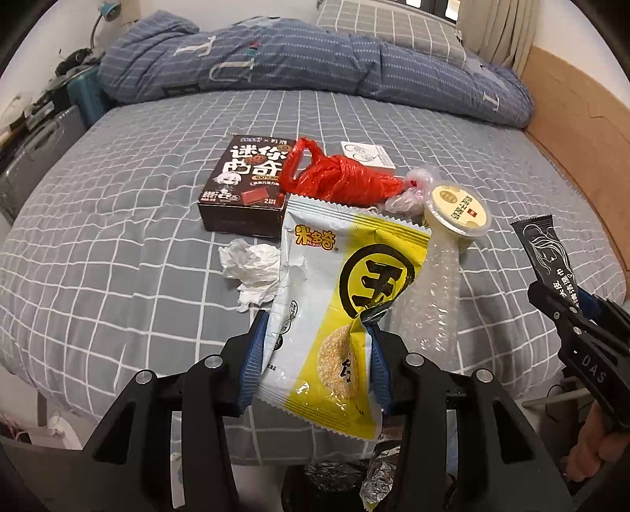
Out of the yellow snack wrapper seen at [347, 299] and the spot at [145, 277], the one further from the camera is the spot at [145, 277].
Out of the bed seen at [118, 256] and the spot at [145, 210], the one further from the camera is the spot at [145, 210].
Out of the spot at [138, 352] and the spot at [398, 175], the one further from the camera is the spot at [398, 175].
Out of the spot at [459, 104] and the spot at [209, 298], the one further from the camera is the spot at [459, 104].
